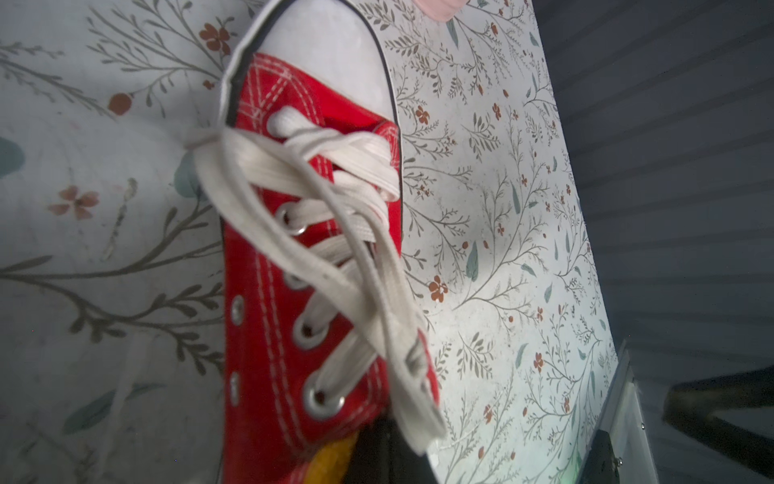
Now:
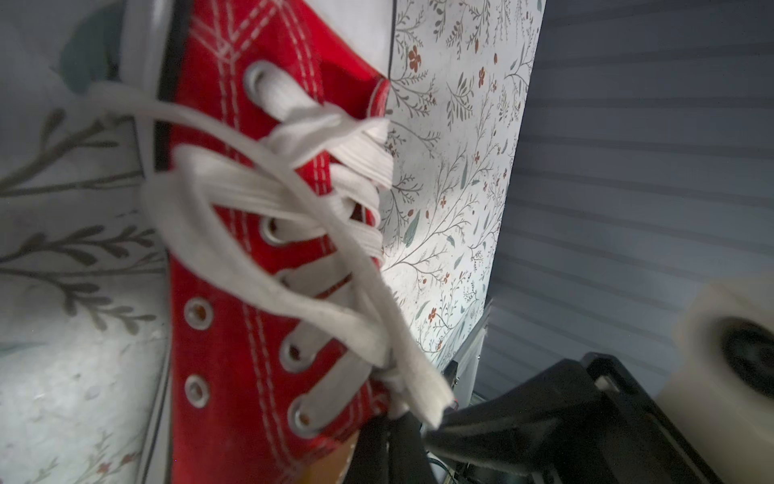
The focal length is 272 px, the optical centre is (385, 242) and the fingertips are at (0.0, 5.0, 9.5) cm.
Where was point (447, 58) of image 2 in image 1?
[454, 106]
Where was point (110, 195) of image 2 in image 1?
[204, 261]
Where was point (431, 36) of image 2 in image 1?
[432, 95]
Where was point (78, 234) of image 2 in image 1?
[185, 292]
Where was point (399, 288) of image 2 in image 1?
[480, 328]
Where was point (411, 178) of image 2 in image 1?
[453, 211]
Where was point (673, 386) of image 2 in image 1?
out of view
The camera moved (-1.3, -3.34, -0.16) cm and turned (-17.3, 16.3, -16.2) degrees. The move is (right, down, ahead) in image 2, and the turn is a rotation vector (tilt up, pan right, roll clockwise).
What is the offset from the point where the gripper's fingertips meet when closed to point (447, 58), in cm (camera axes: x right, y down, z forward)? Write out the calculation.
Match in image 1: (454, 106)
Lens distortion: small
With the camera's turn undone = (454, 106) rotated by (17.3, -16.3, 16.2) degrees = (435, 14)
Parallax in y = 14 - 58 = -44 px
Pixels from centre = 14 - 242 = -228 px
Depth = (focal length * move down - pixels from centre * move ahead) / parallax = (272 * (-3.34) - (-228) * (-0.16)) / (-44) = (-908.48 - 36.48) / (-44) = -944.96 / (-44) = 21.5 cm
Right of the camera ≈ 4.9 cm
Down from the camera ≈ -13.6 cm
Offset = (right, down, depth) - fingertips = (4.9, -13.6, 21.5) - (0.0, 5.0, 9.5) = (4.9, -18.6, 12.0) cm
Would closing now pinch that exact spot? no
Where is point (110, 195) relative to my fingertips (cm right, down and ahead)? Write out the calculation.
Match in image 1: (204, 261)
Lens distortion: small
With the camera's turn undone = (204, 261) rotated by (17.3, -16.3, 16.2) degrees = (60, 85)
Parallax in y = 85 - 195 = -110 px
Pixels from centre = 85 - 242 = -157 px
Depth = (focal length * move down - pixels from centre * move ahead) / parallax = (272 * (-3.34) - (-157) * (-0.16)) / (-110) = (-908.48 - 25.12) / (-110) = -933.6 / (-110) = 8.5 cm
Right of the camera = (x - centre x) * depth / focal length = (110 - 385) * 8.5 / 272 = -8.6 cm
Down from the camera = (y - centre y) * depth / focal length = (195 - 242) * 8.5 / 272 = -1.5 cm
Offset = (right, down, depth) - fingertips = (-8.6, -1.5, 8.5) - (0.0, 5.0, 9.5) = (-8.6, -6.5, -1.0) cm
Would closing now pinch that exact spot? no
